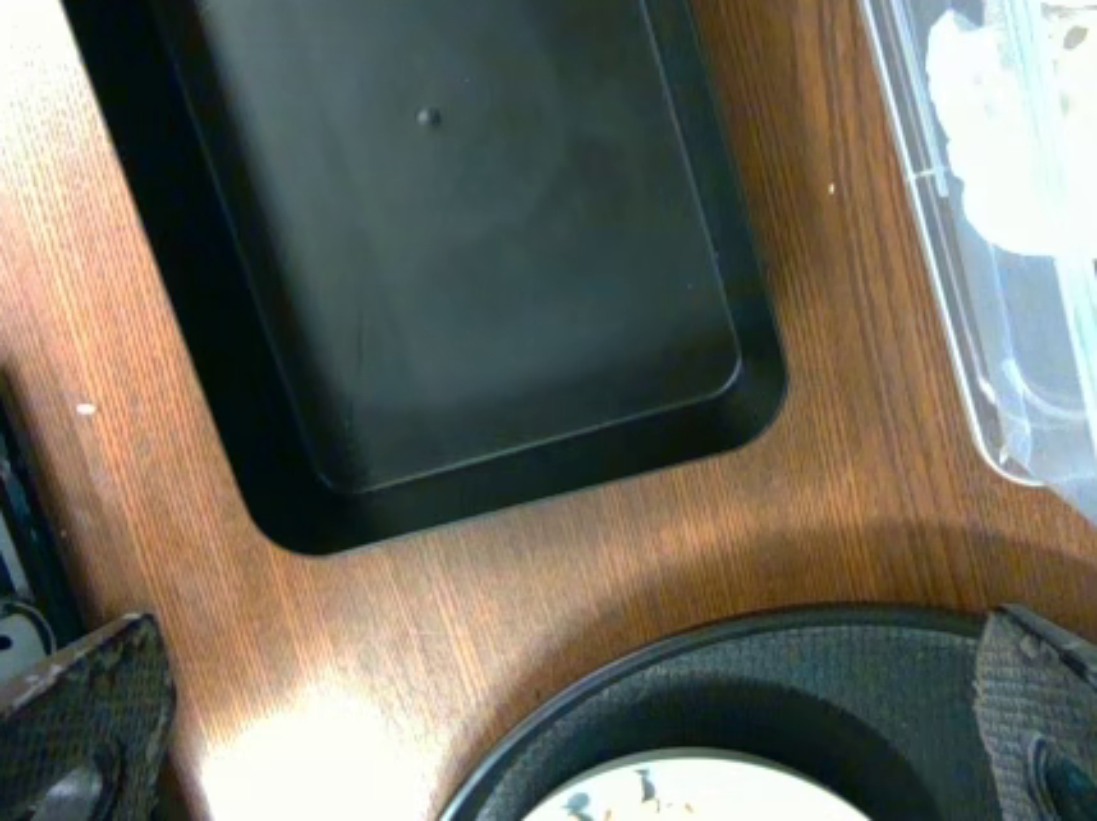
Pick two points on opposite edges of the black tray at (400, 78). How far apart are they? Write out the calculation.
Actual size ≈ 19.7 cm
Edge pixels: (153, 238), (707, 83)
Size in pixels = √((707 - 153)² + (238 - 83)²) = 575 px
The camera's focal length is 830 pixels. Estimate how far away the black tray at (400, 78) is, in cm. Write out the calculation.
Distance from the camera = focal length · actual size / size in pixels = 830 · 19.7 / 575 = 28.4 cm
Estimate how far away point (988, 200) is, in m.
0.273
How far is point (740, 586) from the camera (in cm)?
31.9
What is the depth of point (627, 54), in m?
0.289
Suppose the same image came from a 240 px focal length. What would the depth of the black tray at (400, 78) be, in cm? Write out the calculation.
Distance from the camera = focal length · actual size / size in pixels = 240 · 19.7 / 575 = 8.2 cm
